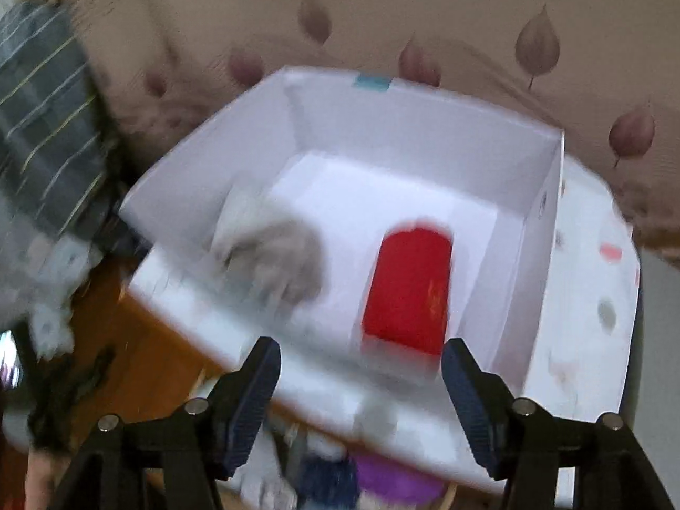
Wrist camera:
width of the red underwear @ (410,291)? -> 2.3 inches
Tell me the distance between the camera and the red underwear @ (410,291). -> 8.9 inches
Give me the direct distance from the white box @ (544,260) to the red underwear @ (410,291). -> 3.7 inches
